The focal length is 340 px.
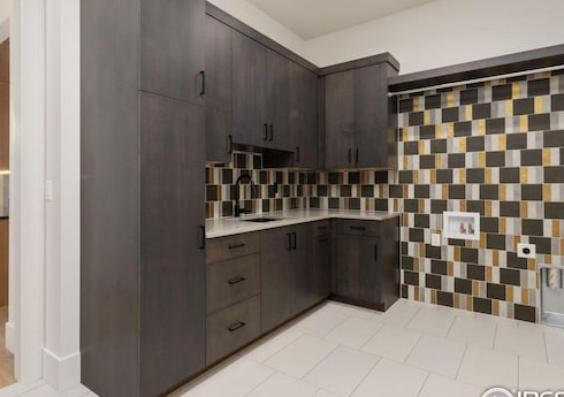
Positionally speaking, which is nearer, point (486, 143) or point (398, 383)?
point (398, 383)

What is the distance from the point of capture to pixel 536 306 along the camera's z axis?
9.97 feet

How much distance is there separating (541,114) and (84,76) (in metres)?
3.43

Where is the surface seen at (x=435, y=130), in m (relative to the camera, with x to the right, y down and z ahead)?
(1.45, -0.65, 3.42)

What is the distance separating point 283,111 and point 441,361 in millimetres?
2280

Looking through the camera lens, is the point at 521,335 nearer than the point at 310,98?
Yes

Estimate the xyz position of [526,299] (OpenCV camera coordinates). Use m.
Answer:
(2.03, 0.85, 3.07)

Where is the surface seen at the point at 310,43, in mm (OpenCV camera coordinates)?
(324, -1877, 4209)

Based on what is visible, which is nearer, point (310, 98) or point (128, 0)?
point (128, 0)

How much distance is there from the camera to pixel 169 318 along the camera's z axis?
174cm

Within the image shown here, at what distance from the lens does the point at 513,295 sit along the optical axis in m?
3.12

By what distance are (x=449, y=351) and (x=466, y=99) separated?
2179 mm

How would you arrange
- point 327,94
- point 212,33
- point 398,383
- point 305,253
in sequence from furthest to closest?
point 327,94 → point 305,253 → point 212,33 → point 398,383

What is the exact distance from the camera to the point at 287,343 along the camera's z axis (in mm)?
2536

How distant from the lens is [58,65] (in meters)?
1.83

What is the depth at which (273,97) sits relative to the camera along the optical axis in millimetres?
3019

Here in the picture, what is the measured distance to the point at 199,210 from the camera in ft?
6.29

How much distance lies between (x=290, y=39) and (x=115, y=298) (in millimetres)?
3414

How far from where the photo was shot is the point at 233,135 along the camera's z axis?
2598 mm

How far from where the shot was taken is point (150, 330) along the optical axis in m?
1.63

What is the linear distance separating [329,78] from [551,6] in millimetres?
1813

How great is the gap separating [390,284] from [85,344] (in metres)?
2.64

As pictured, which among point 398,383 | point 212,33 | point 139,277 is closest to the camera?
point 139,277
